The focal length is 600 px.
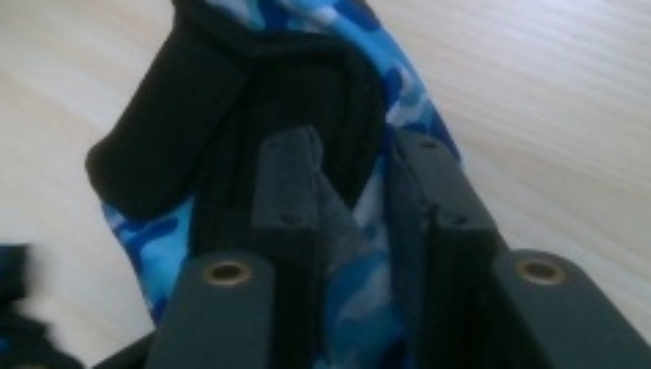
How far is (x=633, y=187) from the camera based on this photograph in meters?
0.20

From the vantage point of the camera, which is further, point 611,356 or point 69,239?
point 69,239

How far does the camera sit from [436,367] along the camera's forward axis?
79 mm

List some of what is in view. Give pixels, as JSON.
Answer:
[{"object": "blue camouflage glove", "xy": [302, 39]}]

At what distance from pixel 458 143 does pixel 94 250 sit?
0.417 ft

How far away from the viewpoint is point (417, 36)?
0.23 meters

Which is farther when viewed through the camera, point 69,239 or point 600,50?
point 600,50

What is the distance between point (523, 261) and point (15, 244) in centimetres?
17.2

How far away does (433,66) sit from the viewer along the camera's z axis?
22.7 cm

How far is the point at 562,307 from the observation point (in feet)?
0.21

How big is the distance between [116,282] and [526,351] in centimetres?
15.1

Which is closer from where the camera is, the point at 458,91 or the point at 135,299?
the point at 135,299

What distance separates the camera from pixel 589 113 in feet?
0.70

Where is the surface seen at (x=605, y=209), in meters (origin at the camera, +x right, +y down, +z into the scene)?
(0.088, 0.007, 0.194)

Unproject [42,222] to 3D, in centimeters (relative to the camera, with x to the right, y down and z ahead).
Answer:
(-9.6, 1.3, 19.7)

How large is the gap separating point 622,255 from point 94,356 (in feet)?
0.52

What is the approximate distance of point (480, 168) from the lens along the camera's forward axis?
0.666 ft

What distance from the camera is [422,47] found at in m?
0.23
